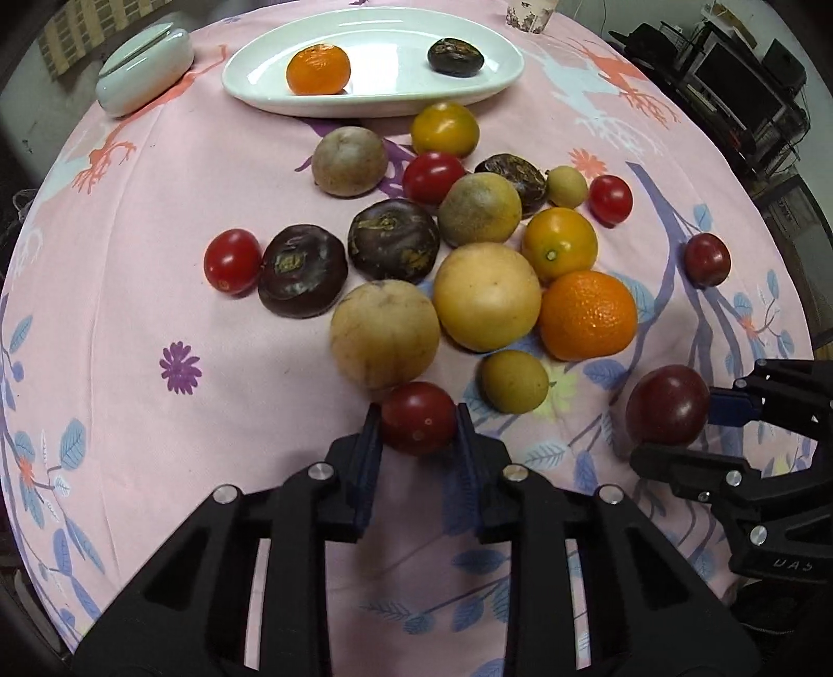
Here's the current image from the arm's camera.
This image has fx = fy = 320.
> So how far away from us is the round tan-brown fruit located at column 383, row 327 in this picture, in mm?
Around 107 millimetres.
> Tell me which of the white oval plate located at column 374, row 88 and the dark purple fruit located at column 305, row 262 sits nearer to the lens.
The dark purple fruit is nearer the lens.
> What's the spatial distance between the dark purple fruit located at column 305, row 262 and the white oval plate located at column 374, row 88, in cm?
~16.8 centimetres
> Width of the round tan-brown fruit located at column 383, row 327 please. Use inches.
I'd estimate 1.6 inches.
